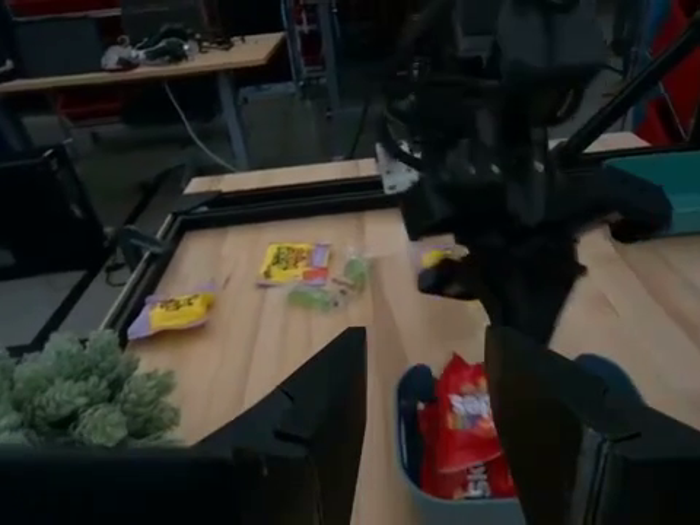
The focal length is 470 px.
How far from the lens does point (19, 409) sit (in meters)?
0.249

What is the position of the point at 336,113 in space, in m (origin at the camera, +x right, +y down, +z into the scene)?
(-0.101, -1.126, 3.580)

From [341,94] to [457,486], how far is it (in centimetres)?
352.5

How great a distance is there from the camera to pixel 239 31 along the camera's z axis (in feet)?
10.039

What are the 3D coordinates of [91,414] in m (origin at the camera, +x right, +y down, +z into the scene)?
(-0.130, 0.077, 0.243)

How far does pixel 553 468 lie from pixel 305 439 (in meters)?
0.039

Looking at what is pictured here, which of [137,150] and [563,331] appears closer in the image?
[563,331]

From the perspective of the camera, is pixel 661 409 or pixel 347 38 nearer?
pixel 661 409

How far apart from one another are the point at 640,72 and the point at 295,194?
478 mm

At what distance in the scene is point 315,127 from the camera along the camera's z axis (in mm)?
3401

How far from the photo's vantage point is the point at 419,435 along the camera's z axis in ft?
1.011

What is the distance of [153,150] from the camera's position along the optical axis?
3.400 metres

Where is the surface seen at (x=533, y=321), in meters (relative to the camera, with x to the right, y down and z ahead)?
(0.114, 0.037, 0.287)

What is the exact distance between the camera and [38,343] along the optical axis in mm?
1874

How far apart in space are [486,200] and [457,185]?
0.020 meters

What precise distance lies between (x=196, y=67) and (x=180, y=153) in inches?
46.97

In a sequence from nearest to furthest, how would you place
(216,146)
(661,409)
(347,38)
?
(661,409) < (216,146) < (347,38)

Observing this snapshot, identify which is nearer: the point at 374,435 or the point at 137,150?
the point at 374,435

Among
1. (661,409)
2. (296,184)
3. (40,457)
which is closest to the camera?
(40,457)

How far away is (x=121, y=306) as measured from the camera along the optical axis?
0.499 metres

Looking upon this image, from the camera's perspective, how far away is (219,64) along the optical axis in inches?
87.49

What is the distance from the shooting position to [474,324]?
442 mm

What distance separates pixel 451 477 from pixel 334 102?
351.2 centimetres
